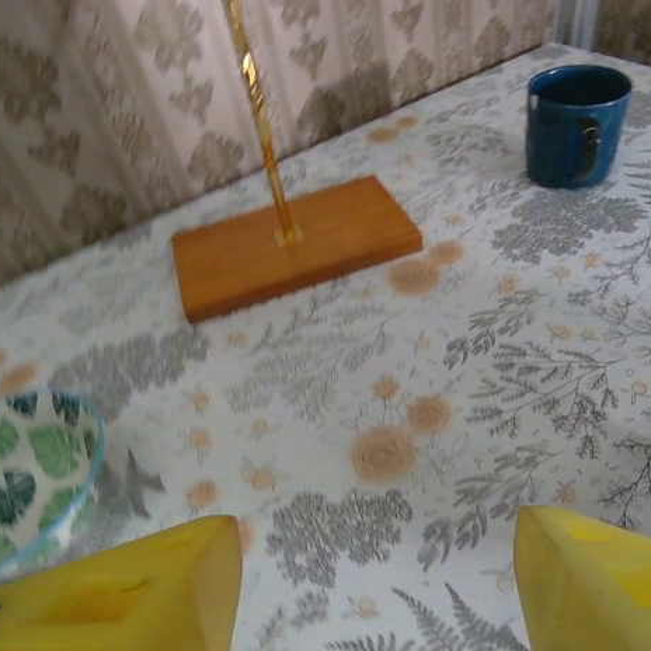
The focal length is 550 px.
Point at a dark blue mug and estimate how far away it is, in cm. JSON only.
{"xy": [578, 125], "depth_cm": 46.3}
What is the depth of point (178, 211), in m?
0.590
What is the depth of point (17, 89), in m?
0.470
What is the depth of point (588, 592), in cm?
6.4
